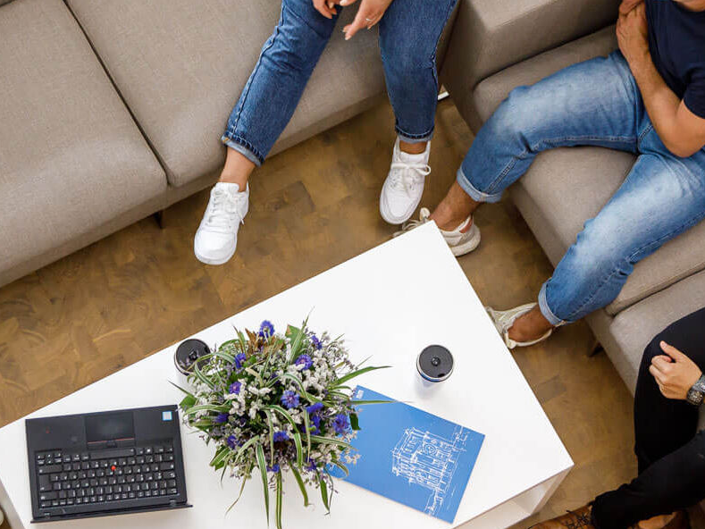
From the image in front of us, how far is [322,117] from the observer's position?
8.73 ft

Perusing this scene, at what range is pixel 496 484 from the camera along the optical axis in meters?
2.30

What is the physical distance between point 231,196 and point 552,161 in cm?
70

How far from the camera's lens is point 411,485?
2.27 meters

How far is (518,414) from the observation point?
7.72 ft

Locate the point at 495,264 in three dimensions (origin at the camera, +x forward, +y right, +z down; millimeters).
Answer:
(2919, 344, -2)

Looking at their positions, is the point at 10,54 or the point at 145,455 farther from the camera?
the point at 10,54

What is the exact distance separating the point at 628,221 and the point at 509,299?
474mm

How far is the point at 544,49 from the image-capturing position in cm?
272

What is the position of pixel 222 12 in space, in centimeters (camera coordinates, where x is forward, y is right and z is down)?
(265, -29, -55)

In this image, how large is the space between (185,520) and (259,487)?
0.14 metres

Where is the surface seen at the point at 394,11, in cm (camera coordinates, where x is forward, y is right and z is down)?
(252, 9, -53)

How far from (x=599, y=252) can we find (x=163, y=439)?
96cm

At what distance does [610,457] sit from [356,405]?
79 cm

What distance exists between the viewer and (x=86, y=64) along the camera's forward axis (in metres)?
2.60

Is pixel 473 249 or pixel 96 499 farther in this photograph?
pixel 473 249

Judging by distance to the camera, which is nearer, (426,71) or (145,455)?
(145,455)

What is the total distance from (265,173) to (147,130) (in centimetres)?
43

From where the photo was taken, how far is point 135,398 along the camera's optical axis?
227 cm

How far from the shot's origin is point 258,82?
252cm

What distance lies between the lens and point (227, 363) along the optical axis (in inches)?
81.7
